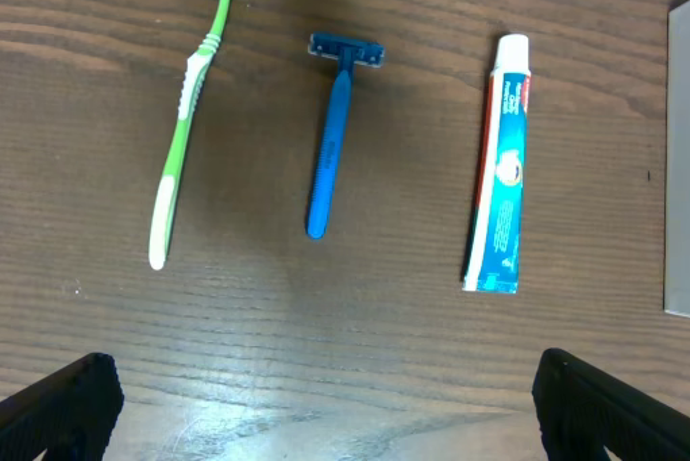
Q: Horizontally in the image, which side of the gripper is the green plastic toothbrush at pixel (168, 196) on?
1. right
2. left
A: 2
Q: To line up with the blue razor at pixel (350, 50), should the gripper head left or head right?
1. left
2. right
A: 2
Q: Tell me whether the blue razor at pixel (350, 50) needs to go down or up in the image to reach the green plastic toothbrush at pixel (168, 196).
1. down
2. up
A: 1
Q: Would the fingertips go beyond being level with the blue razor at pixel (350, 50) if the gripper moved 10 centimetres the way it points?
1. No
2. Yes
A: 1
